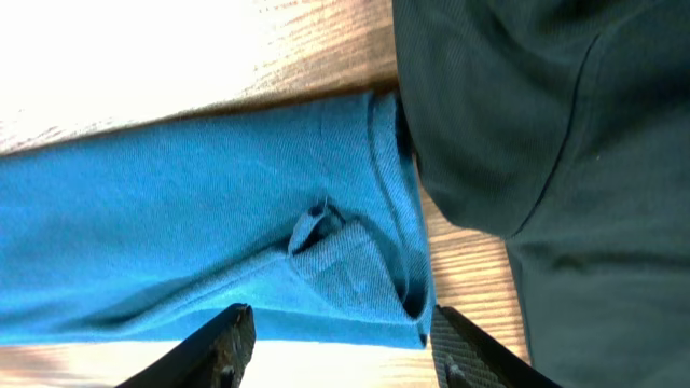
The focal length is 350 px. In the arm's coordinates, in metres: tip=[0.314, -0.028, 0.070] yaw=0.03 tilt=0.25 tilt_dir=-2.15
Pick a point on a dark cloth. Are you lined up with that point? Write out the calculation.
Dark cloth: at (544, 81)
Where the gripper would land: (364, 191)
Error right in the image ≈ 0.054 m
Error up in the image ≈ 0.049 m
Image right, in the arm's axes = (cos(yaw), sin(yaw)) = (cos(0.03), sin(0.03)) = (1.000, 0.030)
Image up, in the arm's axes = (-sin(yaw), cos(yaw)) = (-0.030, 1.000)
Move = error right · image right + error up · image up = 0.054 · (1.000, 0.030) + 0.049 · (-0.030, 1.000) = (0.053, 0.051) m
New position = tip + move = (0.314, -0.028) + (0.053, 0.051) = (0.367, 0.023) m
Length of the move = √(0.053² + 0.051²) = 0.074 m
Lined up (within 0.02 m)? 0.074 ≥ 0.02, so no
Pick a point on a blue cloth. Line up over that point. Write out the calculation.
Blue cloth: at (174, 220)
Where the gripper would land: (364, 191)
Error right in the image ≈ -0.101 m
Error up in the image ≈ -0.038 m
Image right, in the arm's axes = (cos(yaw), sin(yaw)) = (cos(0.03), sin(0.03)) = (1.000, 0.030)
Image up, in the arm's axes = (-sin(yaw), cos(yaw)) = (-0.030, 1.000)
Move = error right · image right + error up · image up = -0.101 · (1.000, 0.030) + (-0.038) · (-0.030, 1.000) = (-0.100, -0.041) m
New position = tip + move = (0.314, -0.028) + (-0.100, -0.041) = (0.214, -0.069) m
Length of the move = √((-0.100)² + (-0.041)²) = 0.108 m
Lined up before the move (within 0.02 m)? 0.108 ≥ 0.02, so no
